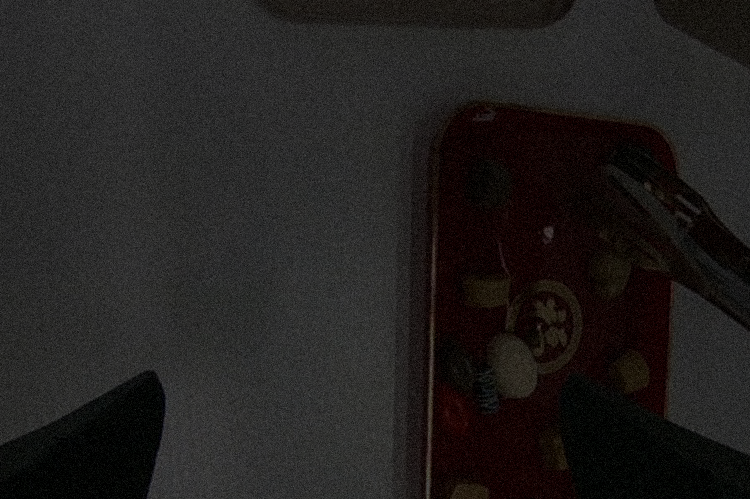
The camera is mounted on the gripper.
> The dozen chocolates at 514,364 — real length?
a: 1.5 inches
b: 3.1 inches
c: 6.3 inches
a: 1.5 inches
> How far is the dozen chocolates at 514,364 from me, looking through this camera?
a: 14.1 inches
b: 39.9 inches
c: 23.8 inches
a: 14.1 inches
